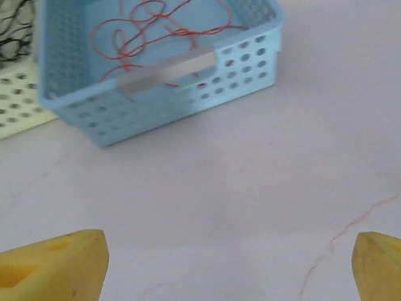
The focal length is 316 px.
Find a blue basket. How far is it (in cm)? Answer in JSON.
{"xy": [171, 102], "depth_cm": 27.6}
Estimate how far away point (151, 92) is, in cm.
25.8
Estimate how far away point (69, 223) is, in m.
0.272
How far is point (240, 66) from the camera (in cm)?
26.1
